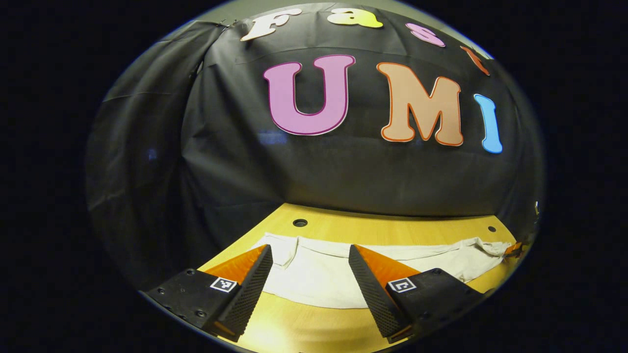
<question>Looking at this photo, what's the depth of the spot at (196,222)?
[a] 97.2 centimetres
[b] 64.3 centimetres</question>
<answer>b</answer>
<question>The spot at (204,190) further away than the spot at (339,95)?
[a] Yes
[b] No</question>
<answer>a</answer>
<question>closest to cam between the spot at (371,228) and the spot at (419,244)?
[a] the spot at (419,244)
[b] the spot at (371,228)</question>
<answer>a</answer>
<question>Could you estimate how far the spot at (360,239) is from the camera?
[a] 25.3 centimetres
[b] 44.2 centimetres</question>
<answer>b</answer>
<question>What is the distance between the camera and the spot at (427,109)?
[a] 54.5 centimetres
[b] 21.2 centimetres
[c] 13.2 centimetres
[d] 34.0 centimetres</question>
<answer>d</answer>
